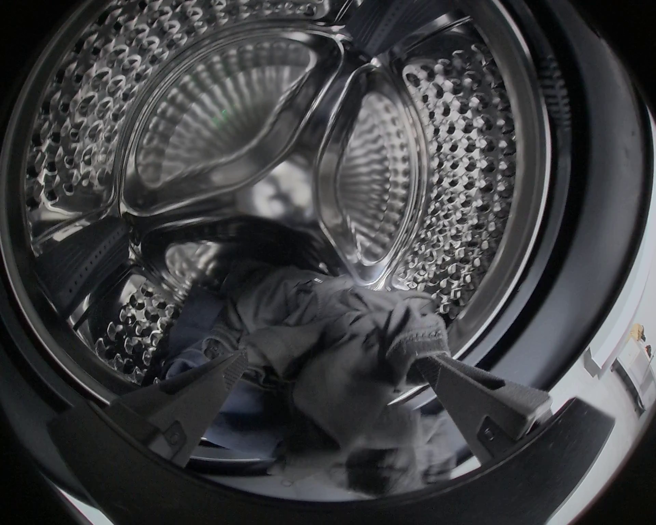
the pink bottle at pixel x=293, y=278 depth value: No pink bottle in this image.
